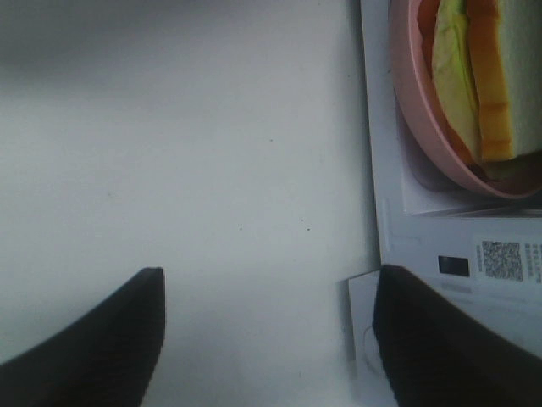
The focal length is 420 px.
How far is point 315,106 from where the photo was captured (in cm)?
33.5

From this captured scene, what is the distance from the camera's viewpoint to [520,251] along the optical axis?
20.7cm

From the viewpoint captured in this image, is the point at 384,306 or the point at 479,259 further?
the point at 479,259

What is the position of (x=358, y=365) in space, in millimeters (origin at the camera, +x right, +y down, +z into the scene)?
(64, 131, 312)

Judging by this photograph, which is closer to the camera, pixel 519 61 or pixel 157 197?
pixel 157 197

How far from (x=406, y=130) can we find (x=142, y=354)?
0.260m

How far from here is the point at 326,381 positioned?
0.323 m

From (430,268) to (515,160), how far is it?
141 millimetres

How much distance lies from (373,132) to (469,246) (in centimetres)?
12.7

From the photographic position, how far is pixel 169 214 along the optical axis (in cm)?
27.2

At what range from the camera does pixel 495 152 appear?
29.8 centimetres

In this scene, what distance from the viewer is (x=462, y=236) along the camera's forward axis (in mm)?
233

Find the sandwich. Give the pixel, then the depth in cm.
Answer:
(483,76), 29.9 cm

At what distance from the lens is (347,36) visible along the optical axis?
356 millimetres

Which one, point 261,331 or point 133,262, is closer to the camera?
point 133,262

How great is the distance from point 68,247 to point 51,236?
0.010 m

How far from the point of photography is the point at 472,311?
23.0 cm

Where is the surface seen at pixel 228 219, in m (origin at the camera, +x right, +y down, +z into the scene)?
(-0.030, 0.022, 0.292)
